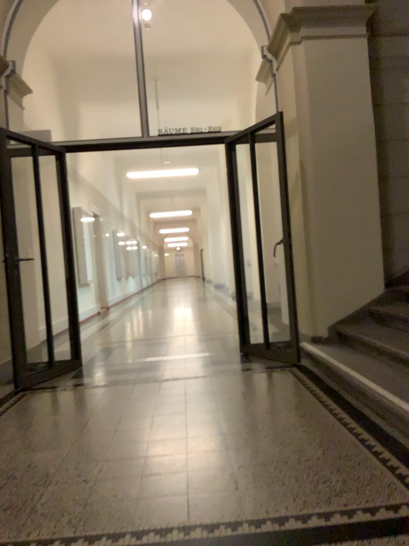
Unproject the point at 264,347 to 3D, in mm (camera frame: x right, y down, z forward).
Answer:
(548, 710, 4254)

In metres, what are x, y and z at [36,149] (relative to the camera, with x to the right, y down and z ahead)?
(-1.48, -1.07, 4.00)

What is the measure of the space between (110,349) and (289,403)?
2522 millimetres

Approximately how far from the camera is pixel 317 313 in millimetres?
4074

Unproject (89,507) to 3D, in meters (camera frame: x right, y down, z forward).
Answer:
(-0.44, 0.90, 1.75)

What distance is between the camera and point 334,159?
3.99 meters

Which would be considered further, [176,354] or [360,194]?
[176,354]

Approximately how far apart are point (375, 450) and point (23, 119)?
4.55 meters

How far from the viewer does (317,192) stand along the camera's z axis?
4.01 meters

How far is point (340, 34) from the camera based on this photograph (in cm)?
399

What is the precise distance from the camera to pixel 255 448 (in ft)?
7.20

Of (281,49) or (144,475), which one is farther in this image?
(281,49)

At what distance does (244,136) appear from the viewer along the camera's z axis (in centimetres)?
429

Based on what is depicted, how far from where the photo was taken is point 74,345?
4113 millimetres

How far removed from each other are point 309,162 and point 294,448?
2.61 metres

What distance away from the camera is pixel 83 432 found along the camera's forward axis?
2572 mm

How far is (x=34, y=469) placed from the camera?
2145mm

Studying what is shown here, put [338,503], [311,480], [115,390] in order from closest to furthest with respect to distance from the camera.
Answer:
[338,503] → [311,480] → [115,390]

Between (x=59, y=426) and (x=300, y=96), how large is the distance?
329 cm

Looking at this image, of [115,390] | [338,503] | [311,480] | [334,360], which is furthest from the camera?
[115,390]

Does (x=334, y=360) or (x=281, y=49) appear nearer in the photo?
(x=334, y=360)

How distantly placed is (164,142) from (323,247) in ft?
6.19

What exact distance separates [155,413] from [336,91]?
3077mm
